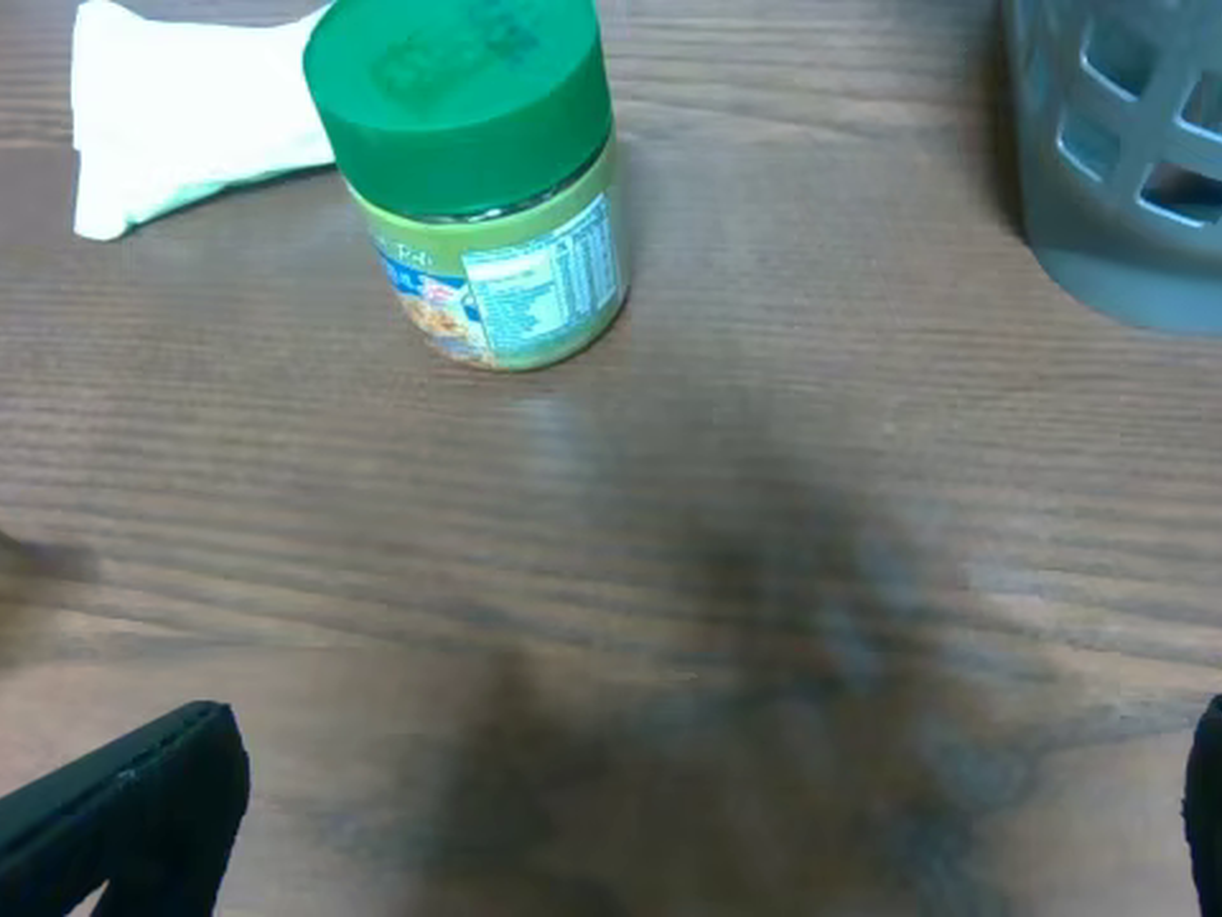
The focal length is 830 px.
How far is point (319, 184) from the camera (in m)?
0.284
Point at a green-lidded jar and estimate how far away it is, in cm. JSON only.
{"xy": [459, 85], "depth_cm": 17.5}
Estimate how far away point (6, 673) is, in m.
0.199
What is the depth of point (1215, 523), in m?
0.198
